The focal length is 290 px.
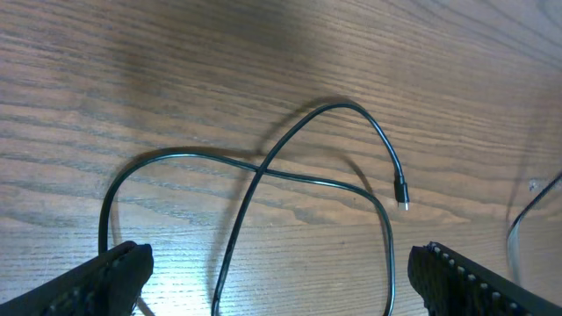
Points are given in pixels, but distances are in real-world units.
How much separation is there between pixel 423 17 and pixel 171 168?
26.1 cm

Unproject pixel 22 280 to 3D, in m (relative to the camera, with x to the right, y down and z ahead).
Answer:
(-0.152, 0.071, 0.165)

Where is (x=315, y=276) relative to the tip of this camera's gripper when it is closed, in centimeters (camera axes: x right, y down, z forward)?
(2.8, 6.5, 14.3)

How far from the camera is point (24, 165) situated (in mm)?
162

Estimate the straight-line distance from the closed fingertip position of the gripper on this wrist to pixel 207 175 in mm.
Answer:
120

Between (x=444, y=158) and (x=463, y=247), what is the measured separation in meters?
0.102

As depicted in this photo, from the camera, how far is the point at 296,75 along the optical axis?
0.728 feet

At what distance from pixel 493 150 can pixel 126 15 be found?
37.0 centimetres

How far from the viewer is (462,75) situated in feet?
0.951

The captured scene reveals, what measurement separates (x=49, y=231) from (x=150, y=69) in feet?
0.379

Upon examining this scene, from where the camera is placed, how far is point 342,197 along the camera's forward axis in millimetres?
244

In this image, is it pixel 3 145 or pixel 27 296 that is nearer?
pixel 27 296

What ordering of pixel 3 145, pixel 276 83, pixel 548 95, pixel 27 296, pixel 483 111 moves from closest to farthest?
1. pixel 27 296
2. pixel 3 145
3. pixel 276 83
4. pixel 483 111
5. pixel 548 95

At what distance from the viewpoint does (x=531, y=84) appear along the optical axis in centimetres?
33.3

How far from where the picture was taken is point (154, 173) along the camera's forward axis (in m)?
0.188

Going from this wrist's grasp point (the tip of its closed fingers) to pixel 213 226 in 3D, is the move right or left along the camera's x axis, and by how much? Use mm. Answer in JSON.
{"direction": "left", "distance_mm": 49}

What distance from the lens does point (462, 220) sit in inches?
11.89

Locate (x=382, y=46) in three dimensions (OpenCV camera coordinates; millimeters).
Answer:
(88, -98, 250)

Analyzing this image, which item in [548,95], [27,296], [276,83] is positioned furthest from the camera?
[548,95]

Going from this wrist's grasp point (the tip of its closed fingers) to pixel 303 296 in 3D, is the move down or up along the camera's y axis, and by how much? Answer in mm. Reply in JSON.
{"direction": "down", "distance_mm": 81}

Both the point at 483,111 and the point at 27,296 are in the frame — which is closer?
the point at 27,296

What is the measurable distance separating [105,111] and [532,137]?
0.442 metres

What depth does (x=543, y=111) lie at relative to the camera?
34.5 cm

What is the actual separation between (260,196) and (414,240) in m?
0.166

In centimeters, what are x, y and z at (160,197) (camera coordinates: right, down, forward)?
(-8.2, 2.6, 19.0)

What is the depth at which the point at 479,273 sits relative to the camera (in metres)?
0.071

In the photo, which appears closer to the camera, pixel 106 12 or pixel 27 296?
pixel 27 296
